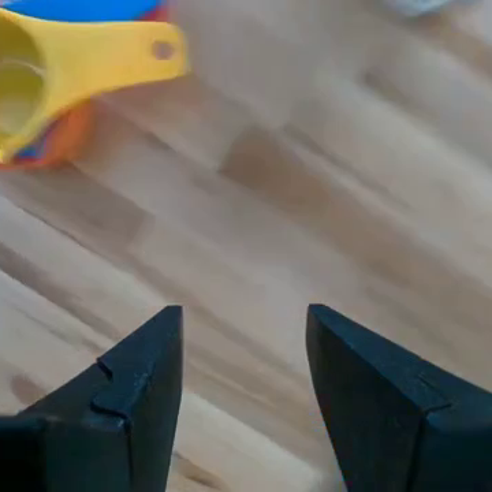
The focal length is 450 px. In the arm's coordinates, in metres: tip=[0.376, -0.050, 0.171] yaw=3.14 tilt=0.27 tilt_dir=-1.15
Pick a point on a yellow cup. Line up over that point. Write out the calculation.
Yellow cup: at (6, 67)
Going straight down, the gripper lands at: (258, 246)
Offset right in the image ≈ -0.142 m
Offset up in the image ≈ 0.104 m
Image right, in the arm's axes = (cos(yaw), sin(yaw)) = (cos(3.14), sin(3.14)) = (-1.000, 0.002)
Image up, in the arm's axes = (-sin(yaw), cos(yaw)) = (-0.002, -1.000)
Move = offset right × image right + offset up × image up = -0.142 × (-1.000, 0.002) + 0.104 × (-0.002, -1.000) = (0.142, -0.104) m
Goal = tip + move = (0.376, -0.050) + (0.142, -0.104) = (0.518, -0.154) m
Distance to move = √(0.142² + (-0.104)²) = 0.176 m
Lined up to begin with (within 0.02 m)? 0.176 ≥ 0.02, so no
